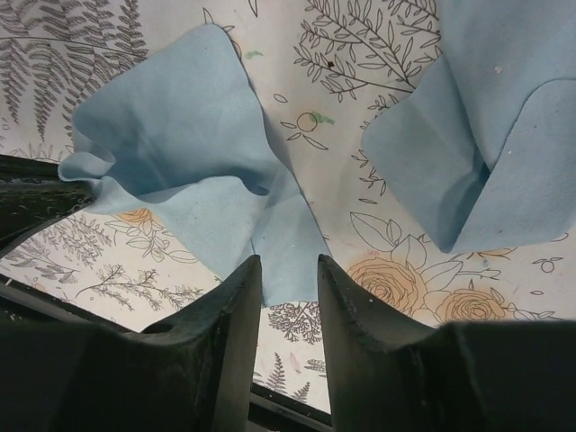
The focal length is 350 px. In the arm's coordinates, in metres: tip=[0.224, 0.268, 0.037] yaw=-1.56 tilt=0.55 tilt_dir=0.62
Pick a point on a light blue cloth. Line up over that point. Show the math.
Light blue cloth: pixel (474, 152)
Spot straight below the gripper: (306, 238)
Error right in the image ≈ 0.066 m
Error up in the image ≈ 0.048 m
Image right, in the arm's axes = (cos(yaw), sin(yaw)) = (cos(-1.56), sin(-1.56)) = (0.011, -1.000)
Image up, in the arm's axes = (-sin(yaw), cos(yaw)) = (1.000, 0.011)
Move = error right × image right + error up × image up = 0.066 × (0.011, -1.000) + 0.048 × (1.000, 0.011) = (0.049, -0.065) m
New position = tip + move = (0.224, 0.268) + (0.049, -0.065) = (0.273, 0.203) m
Distance to move = √(0.049² + (-0.065)²) = 0.081 m
Lined up before the move (within 0.02 m)? 0.081 ≥ 0.02, so no
